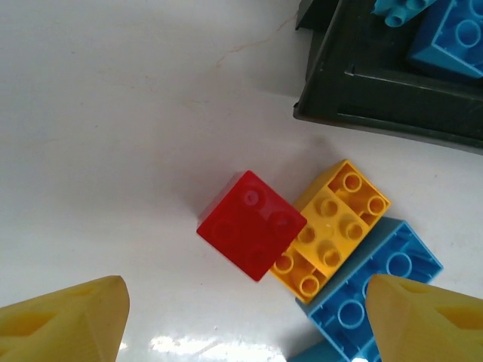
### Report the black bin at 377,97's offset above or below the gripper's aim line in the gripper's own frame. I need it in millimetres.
51 mm up

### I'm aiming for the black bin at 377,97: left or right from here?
right

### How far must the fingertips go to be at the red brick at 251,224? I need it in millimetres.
26 mm

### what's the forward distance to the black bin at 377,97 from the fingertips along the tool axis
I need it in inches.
2.0 in

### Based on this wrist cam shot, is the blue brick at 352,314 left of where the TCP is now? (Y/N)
N

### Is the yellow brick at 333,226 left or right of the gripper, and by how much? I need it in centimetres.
4.0 cm to the right

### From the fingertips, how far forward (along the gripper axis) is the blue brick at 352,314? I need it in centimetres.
2.7 cm

